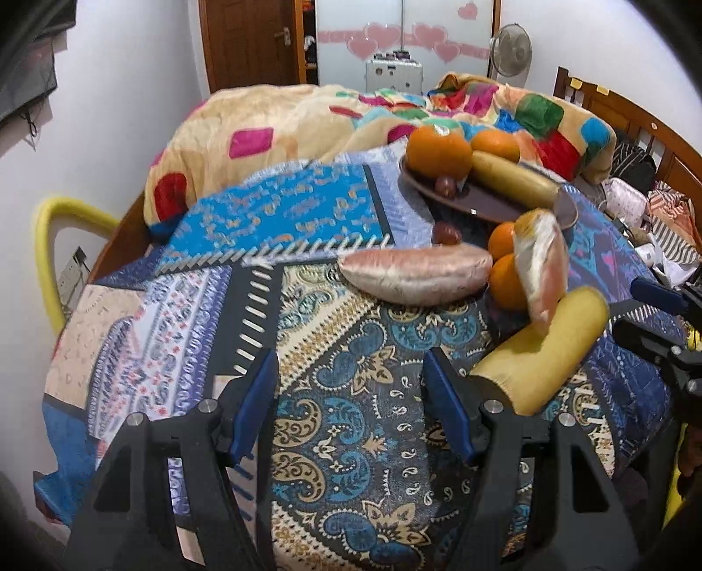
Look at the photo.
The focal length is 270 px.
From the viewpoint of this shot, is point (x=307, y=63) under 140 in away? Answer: Yes
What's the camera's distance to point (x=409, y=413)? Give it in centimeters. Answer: Approximately 10.9 cm
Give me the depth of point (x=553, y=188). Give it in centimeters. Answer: Approximately 17.8 cm
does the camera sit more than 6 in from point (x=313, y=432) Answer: No
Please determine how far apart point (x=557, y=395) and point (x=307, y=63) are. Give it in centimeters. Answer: Approximately 213.6 cm
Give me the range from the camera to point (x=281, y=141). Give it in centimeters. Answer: Approximately 44.4 cm
